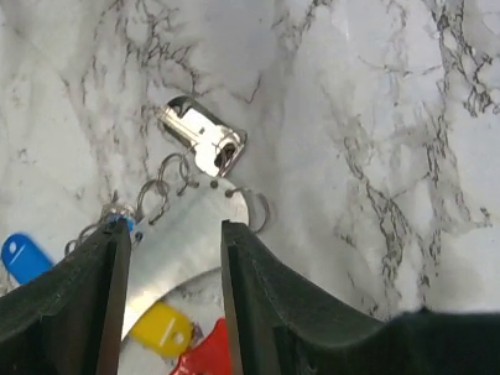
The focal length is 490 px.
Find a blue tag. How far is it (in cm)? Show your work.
Pixel: (24, 260)
Edges: (10, 272), (36, 245)
Size in pixels = √((36 - 10)² + (272 - 245)²) = 37 px
Actual size ≈ 2.1 cm
Distance from the camera = focal length · actual size / size in pixels = 490 · 2.1 / 37 = 27.8 cm
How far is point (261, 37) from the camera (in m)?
0.254
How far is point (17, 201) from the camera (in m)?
0.281
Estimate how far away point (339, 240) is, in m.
0.225
